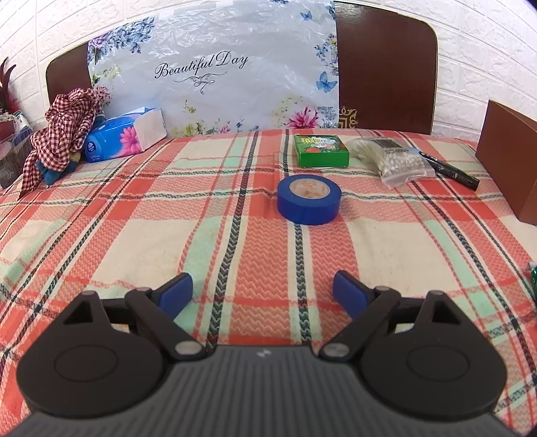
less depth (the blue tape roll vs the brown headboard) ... the blue tape roll
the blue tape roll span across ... 5.2 centimetres
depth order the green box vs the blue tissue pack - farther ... the blue tissue pack
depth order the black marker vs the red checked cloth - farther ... the red checked cloth
